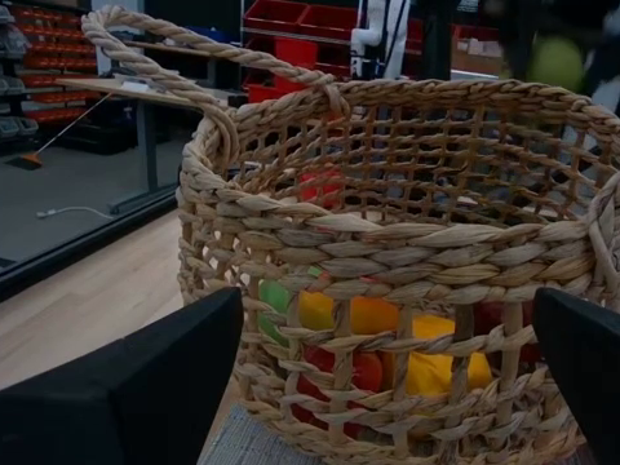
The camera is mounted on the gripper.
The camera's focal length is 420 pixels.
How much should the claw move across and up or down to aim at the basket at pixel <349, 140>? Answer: 1.8 cm to the left, 0.9 cm up
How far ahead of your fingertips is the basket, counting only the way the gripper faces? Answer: around 28.0 cm
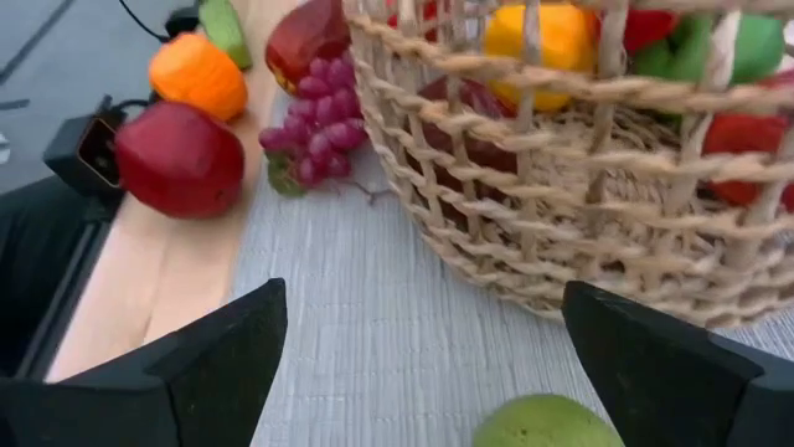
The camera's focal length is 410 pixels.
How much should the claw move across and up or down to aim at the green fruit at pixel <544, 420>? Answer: 4.4 cm to the right, 6.0 cm down
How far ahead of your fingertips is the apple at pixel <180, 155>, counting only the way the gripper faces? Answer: around 15.8 cm
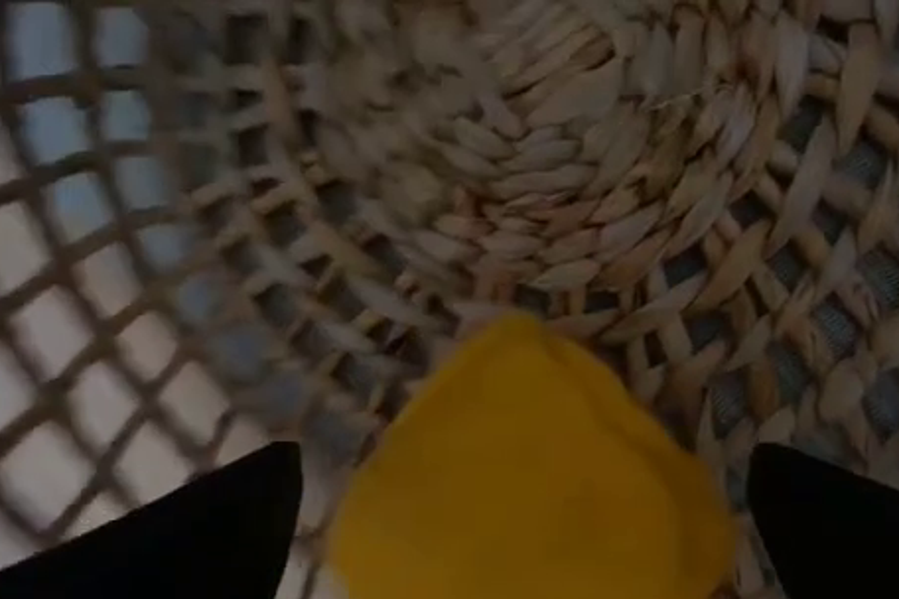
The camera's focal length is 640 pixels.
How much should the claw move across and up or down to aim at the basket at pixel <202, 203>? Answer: 9.5 cm to the left, 3.4 cm up
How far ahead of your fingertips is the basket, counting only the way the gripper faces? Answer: around 10.0 cm
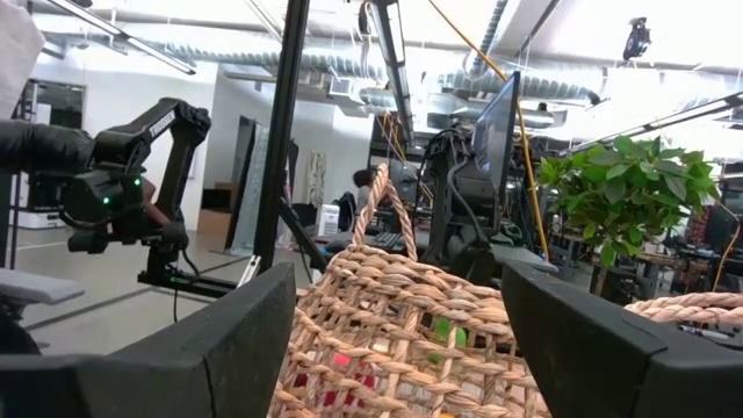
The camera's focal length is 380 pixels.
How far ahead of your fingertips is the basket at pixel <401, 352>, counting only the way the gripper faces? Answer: around 7.3 cm
